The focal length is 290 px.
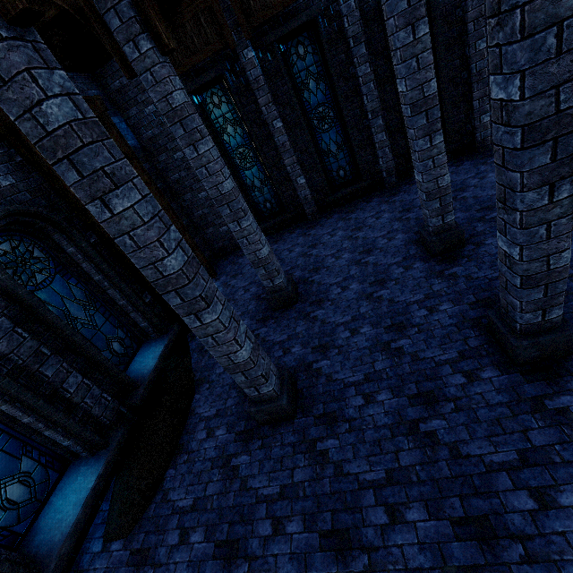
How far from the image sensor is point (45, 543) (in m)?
4.25

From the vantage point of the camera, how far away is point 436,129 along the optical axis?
5.08 m

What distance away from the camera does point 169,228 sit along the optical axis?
3.34m

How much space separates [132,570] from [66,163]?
5.37 metres

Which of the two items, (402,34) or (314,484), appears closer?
(314,484)

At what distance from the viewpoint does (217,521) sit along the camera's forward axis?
4.09 meters

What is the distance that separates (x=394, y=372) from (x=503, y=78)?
392 cm

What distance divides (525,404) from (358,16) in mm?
9750

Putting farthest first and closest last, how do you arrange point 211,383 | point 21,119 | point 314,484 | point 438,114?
point 211,383 → point 438,114 → point 314,484 → point 21,119

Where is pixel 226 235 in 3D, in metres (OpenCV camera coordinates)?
(-2.43, -2.07, 11.70)

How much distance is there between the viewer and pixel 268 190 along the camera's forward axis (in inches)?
434

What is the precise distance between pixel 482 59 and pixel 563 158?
8.36m

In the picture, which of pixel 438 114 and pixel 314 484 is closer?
pixel 314 484

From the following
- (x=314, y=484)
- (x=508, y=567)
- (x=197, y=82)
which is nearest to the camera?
(x=508, y=567)

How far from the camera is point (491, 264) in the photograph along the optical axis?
560 cm

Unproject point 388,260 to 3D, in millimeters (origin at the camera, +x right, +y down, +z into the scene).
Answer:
(2520, -633, 7105)

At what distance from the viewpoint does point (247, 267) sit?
34.0ft

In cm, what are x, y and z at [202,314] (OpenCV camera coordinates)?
(-107, 36, 368)

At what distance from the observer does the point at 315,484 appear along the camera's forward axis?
3.92 meters

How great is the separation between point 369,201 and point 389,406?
778 cm

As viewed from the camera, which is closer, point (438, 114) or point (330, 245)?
point (438, 114)

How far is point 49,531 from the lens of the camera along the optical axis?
438 cm

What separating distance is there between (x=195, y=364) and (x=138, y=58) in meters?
6.19
